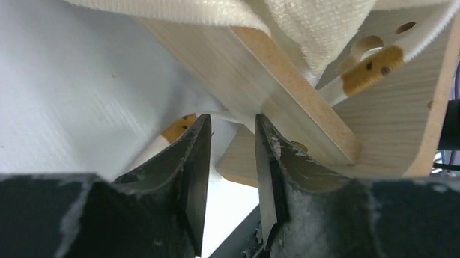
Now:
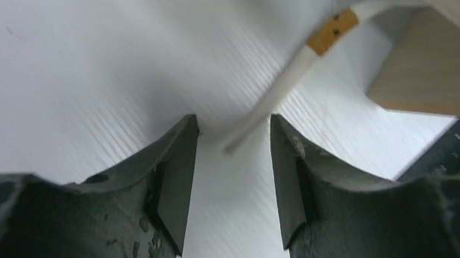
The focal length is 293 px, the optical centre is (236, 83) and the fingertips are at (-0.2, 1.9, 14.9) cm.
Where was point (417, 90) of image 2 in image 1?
[243, 169]
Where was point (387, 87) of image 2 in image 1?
[227, 165]
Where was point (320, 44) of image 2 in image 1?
[171, 134]
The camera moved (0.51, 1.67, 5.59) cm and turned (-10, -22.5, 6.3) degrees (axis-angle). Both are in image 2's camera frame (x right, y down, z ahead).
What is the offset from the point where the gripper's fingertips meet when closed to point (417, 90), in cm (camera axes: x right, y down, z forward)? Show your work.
In image 1: (243, 169)
Lens distortion: small
Without the rotation = (243, 169) rotated by (10, 22.5, -6.3) degrees = (371, 113)
Shift in x = 371 − 417 = -46 px
Pixels from centre = 371 − 236 = 135 px
Depth = (focal length × move right − pixels from centre × move ahead) / shift = (293 × 0.51 − 135 × 5.59) / (-46) = (149.43 − 754.65) / (-46) = -605.22 / (-46) = 13.2 cm
Right of the camera = (x − centre x) × depth / focal length = (417 − 236) × 13.2 / 293 = 8.2 cm
Down from the camera = (y − centre y) × depth / focal length = (90 − 83) × 13.2 / 293 = 0.3 cm
Offset = (right, down, depth) − fingertips = (8.2, 0.3, 13.2) − (-0.2, 1.9, 14.9) = (8.4, -1.6, -1.7) cm
Between the fingers? no
